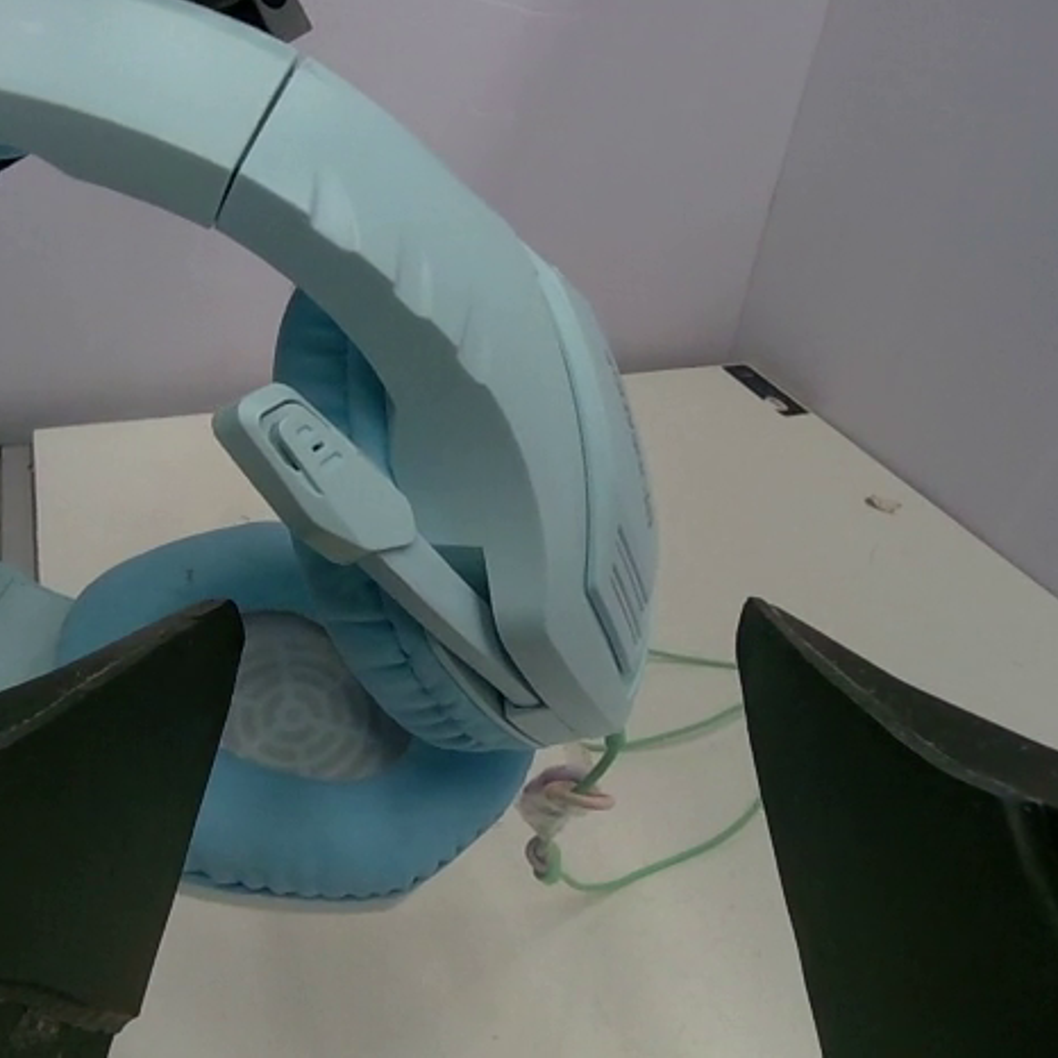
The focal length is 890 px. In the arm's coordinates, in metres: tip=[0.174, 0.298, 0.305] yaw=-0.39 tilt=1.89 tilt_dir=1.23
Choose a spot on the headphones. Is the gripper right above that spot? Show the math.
Headphones: at (448, 598)
Spot straight below the gripper: (485, 625)
Gap right in the picture ≈ -0.006 m
Gap up in the picture ≈ 0.000 m
Picture right, in the arm's axes = (cos(yaw), sin(yaw)) = (cos(-0.39), sin(-0.39)) = (0.925, -0.380)
Picture up, in the arm's axes = (-sin(yaw), cos(yaw)) = (0.380, 0.925)
Move = gap right * picture right + gap up * picture up = -0.006 * (0.925, -0.380) + 0.000 * (0.380, 0.925) = (-0.006, 0.002) m
Goal = tip + move = (0.174, 0.298) + (-0.006, 0.002) = (0.168, 0.300) m
Length of the move = sqrt((-0.006)^2 + 0.002^2) = 0.006 m
Lined up (within 0.02 m)? 0.006 < 0.02, so yes
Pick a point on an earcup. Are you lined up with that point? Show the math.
Earcup: at (278, 832)
Spot straight below the gripper: (485, 625)
Gap right in the picture ≈ -0.039 m
Gap up in the picture ≈ 0.015 m (as if seen from straight overhead; perspective puts the point's pixel below the landing spot)
Picture right, in the arm's axes = (cos(yaw), sin(yaw)) = (cos(-0.39), sin(-0.39)) = (0.925, -0.380)
Picture up, in the arm's axes = (-sin(yaw), cos(yaw)) = (0.380, 0.925)
Move = gap right * picture right + gap up * picture up = -0.039 * (0.925, -0.380) + 0.015 * (0.380, 0.925) = (-0.030, 0.029) m
Goal = tip + move = (0.174, 0.298) + (-0.030, 0.029) = (0.144, 0.327) m
Length of the move = sqrt((-0.030)^2 + 0.029^2) = 0.042 m
Lined up (within 0.02 m)? 0.042 >= 0.02, so no
